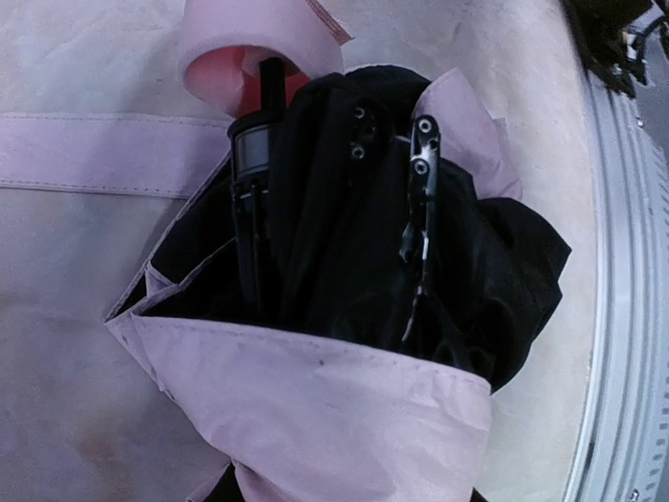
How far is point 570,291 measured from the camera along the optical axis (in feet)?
0.477

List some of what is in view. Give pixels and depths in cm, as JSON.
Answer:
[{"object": "umbrella", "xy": [335, 387], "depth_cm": 5.1}, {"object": "black shaft", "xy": [251, 230], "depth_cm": 6.8}, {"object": "pink handle", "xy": [225, 68], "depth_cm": 7.1}]

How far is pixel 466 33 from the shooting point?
15.8cm

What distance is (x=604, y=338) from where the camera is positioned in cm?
15.0

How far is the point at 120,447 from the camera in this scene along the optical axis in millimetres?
82

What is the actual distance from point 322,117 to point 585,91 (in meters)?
0.226

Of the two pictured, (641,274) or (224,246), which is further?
(641,274)

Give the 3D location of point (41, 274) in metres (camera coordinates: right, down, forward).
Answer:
(-0.086, 0.007, 0.084)

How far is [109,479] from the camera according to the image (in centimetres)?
7.9

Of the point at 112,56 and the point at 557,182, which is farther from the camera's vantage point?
the point at 557,182

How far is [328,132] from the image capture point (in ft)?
0.206

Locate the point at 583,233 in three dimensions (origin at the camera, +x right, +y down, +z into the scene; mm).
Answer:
(125, -9, 157)

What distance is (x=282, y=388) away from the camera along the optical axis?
0.052 m

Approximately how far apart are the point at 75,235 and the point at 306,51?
0.267 ft

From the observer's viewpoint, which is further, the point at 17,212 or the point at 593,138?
the point at 593,138

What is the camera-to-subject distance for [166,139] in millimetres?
103

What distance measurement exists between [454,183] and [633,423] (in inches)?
8.04

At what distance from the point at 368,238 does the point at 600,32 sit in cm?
30.4
